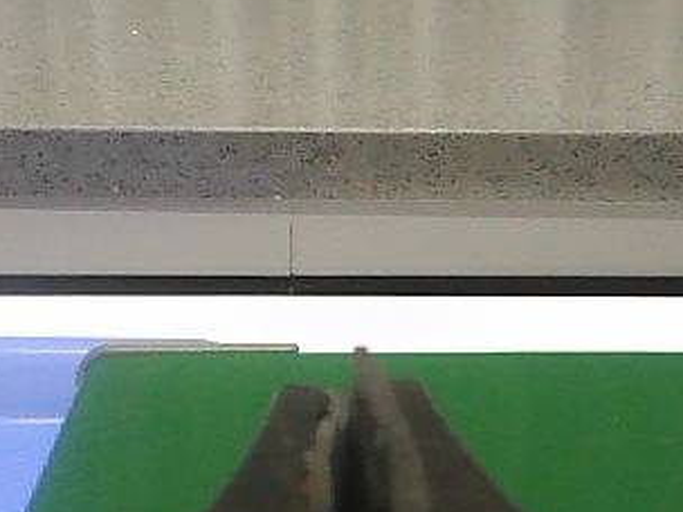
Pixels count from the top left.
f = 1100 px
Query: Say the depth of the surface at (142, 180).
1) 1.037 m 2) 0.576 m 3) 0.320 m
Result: 2) 0.576 m
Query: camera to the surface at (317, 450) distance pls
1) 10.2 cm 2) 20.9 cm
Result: 1) 10.2 cm
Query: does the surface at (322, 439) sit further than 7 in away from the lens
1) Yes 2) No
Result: 2) No
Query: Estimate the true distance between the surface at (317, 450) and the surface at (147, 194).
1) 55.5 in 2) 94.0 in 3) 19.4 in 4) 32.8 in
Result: 3) 19.4 in
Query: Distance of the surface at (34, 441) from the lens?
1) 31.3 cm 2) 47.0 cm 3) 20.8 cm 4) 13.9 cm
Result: 2) 47.0 cm
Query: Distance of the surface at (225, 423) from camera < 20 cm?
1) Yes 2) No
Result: 2) No
